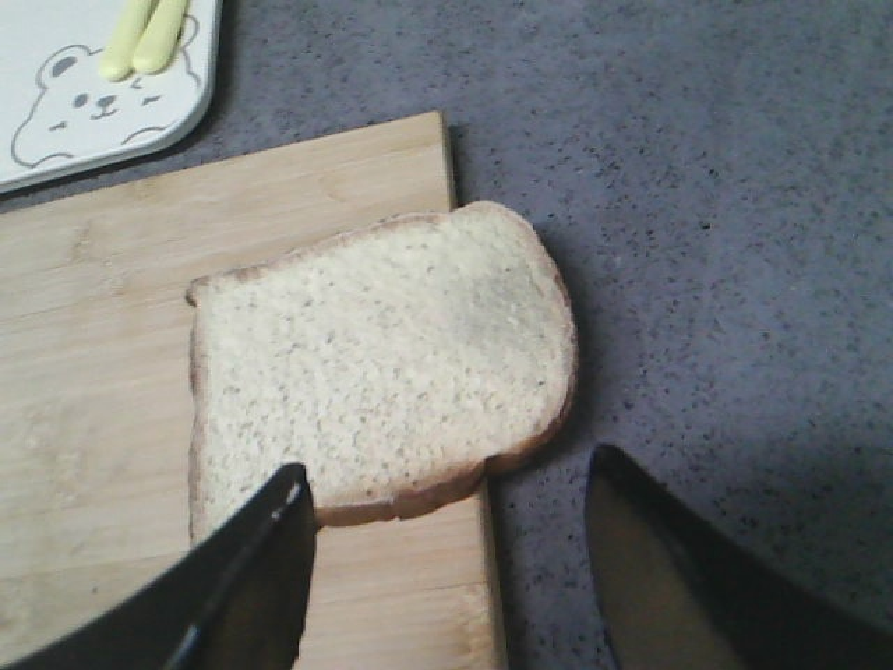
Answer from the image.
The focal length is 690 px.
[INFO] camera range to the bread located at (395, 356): 24 cm
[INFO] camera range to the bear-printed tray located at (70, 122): 39 cm
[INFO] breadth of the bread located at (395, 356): 13 cm
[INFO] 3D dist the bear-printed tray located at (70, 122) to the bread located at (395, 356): 27 cm
